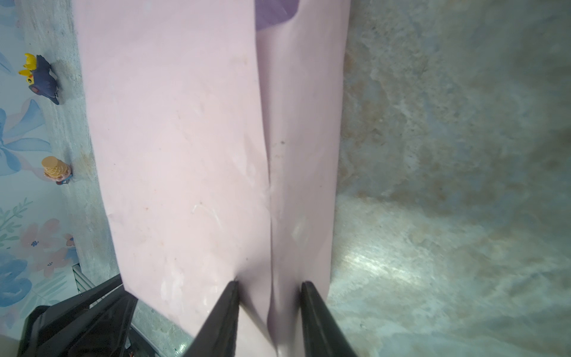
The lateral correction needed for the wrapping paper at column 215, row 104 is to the left.
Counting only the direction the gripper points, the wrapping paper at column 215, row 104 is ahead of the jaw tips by 0.015 metres.
